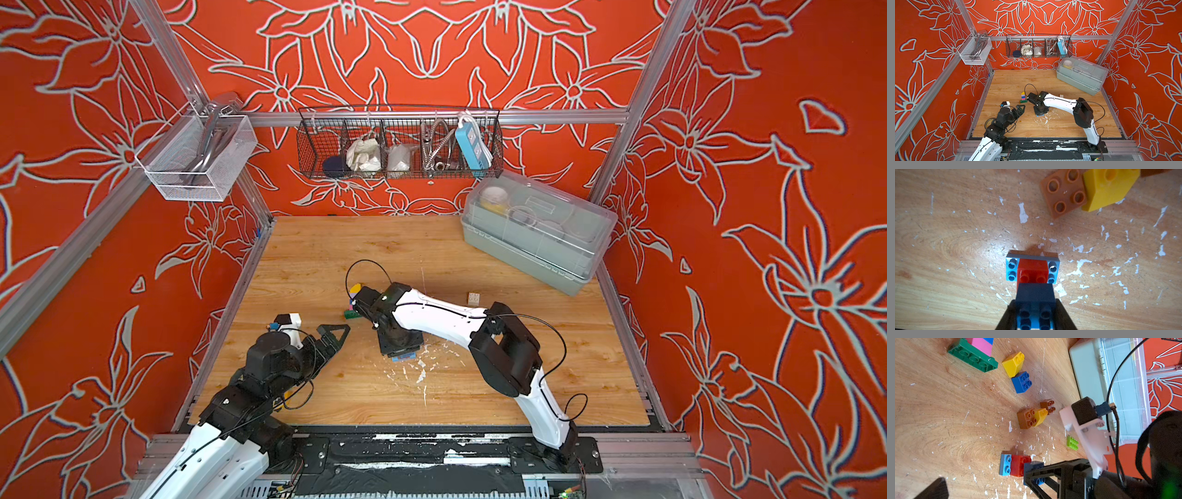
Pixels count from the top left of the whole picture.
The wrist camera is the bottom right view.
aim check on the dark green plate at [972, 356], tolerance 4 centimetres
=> no
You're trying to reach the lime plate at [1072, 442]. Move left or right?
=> right
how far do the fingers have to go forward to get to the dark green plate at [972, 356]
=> 0.149 metres
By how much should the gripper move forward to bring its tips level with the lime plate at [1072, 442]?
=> 0.309 metres
